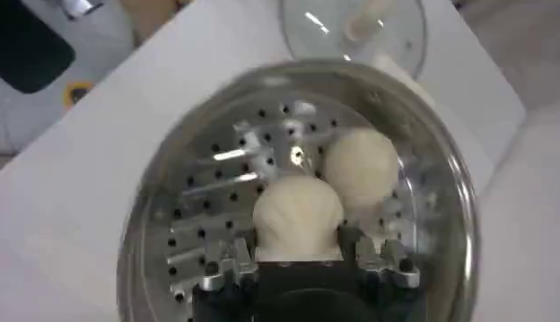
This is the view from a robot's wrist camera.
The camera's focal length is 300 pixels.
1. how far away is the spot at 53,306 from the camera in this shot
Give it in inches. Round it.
The spot at 53,306 sits about 13 inches away.
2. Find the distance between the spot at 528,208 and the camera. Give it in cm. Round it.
48 centimetres, roughly.
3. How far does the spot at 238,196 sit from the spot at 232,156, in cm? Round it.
roughly 4 centimetres
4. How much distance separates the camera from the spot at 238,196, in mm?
The depth is 264 millimetres.
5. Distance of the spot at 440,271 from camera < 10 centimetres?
No.
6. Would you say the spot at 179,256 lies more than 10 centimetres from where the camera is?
Yes.
